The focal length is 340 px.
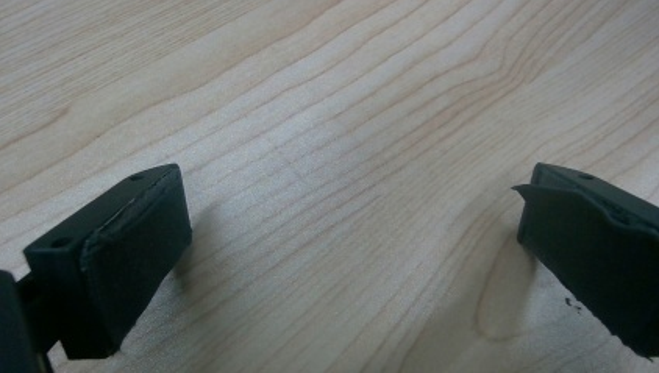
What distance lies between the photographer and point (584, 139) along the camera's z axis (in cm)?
11.0

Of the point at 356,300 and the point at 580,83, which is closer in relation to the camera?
the point at 356,300

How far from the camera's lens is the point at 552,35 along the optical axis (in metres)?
0.125

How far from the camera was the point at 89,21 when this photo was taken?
0.416 ft

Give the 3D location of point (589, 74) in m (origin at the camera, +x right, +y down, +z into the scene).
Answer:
(0.092, -0.040, 0.119)

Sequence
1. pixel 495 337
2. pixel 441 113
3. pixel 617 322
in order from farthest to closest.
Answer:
pixel 441 113, pixel 495 337, pixel 617 322

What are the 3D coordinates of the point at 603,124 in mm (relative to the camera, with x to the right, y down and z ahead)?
(92, -21, 112)

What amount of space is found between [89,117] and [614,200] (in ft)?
0.478

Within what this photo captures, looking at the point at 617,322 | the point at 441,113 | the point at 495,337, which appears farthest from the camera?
the point at 441,113

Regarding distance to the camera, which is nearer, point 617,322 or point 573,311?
point 617,322

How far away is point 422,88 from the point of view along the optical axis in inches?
4.60

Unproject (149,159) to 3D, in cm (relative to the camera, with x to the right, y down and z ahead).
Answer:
(-5.8, -0.8, 10.7)

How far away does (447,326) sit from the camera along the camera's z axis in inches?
3.56

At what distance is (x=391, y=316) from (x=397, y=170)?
43 mm

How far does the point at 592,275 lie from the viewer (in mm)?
67

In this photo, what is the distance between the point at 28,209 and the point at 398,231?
11.1cm

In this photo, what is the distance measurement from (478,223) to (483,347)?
0.034 metres

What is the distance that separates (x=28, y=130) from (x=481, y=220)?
0.148 m

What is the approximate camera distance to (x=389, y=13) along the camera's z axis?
128 mm

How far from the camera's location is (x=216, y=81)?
117mm

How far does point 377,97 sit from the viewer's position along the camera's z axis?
0.115 metres
